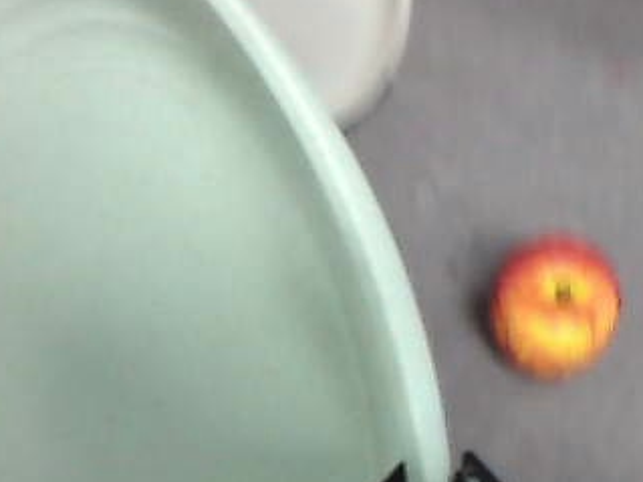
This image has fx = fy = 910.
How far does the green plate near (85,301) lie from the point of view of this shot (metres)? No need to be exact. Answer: 0.19 m
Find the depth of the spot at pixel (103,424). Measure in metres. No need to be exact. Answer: 0.19 m
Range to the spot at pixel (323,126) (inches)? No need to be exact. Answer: 5 in
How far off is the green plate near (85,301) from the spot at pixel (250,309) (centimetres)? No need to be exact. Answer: 5 cm
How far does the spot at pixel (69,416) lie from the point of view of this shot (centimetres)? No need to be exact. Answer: 20 cm
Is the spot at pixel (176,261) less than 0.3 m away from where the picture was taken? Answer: yes
